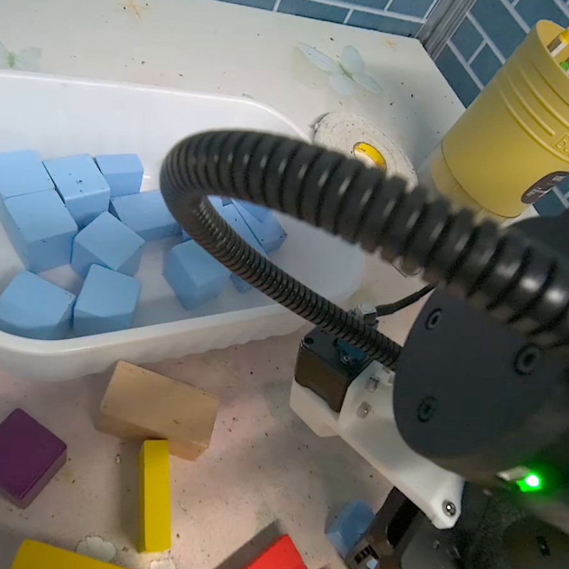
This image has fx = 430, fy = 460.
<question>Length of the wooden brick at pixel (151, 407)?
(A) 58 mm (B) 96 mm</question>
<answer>(A)</answer>
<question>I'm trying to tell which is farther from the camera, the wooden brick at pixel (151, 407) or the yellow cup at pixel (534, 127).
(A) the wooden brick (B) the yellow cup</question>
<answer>(B)</answer>
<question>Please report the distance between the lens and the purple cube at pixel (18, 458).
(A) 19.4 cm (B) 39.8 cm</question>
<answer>(A)</answer>
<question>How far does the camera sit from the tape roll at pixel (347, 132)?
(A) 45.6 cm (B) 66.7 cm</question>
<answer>(A)</answer>
